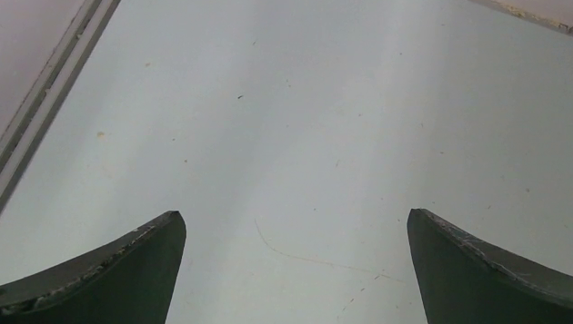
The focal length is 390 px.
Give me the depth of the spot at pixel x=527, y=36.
0.522 meters.
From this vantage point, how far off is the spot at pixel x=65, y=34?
0.485 meters.
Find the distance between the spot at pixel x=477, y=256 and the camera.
0.094 meters.
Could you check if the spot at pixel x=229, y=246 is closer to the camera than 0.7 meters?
Yes.
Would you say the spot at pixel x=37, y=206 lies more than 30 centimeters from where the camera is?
Yes.
